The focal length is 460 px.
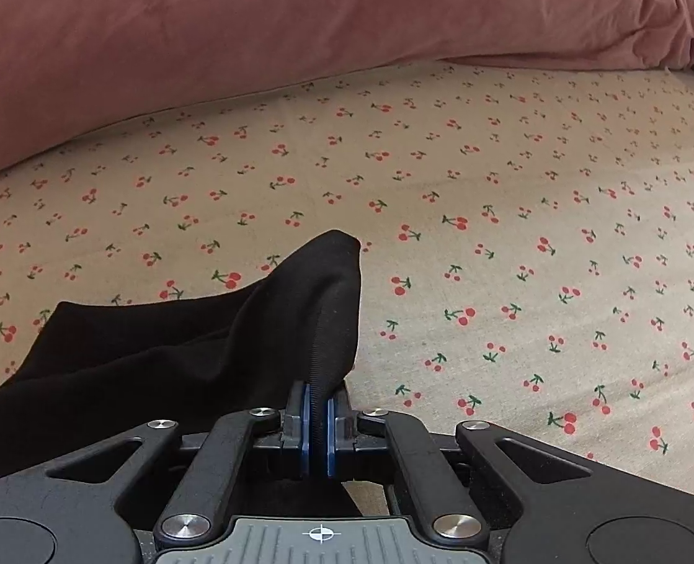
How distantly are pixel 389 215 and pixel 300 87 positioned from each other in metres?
0.187

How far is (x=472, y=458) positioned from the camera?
0.085 metres

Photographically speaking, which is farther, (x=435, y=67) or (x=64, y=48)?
(x=435, y=67)

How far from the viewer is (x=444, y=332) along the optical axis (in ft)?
0.823

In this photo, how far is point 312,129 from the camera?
0.364 m

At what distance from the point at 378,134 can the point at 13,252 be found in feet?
0.978

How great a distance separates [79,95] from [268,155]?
0.538 ft

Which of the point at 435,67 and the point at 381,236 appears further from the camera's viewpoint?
the point at 435,67

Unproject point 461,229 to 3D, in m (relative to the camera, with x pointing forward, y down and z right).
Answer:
(0.298, -0.034, 0.075)

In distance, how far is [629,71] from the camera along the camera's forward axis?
1.623 feet

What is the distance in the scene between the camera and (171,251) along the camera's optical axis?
0.913ft

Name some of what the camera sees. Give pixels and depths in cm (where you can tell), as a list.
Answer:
- cherry-print bed sheet (571, 253): 29.0 cm
- black pants (199, 346)
- bunched pink duvet (261, 5): 31.3 cm

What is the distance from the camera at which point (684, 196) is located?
341 millimetres

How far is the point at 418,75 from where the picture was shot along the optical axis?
1.404 feet

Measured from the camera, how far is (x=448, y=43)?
1.328ft

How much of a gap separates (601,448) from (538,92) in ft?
1.225

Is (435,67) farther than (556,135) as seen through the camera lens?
Yes

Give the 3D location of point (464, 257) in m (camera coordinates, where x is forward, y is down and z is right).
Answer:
(0.284, -0.015, 0.074)
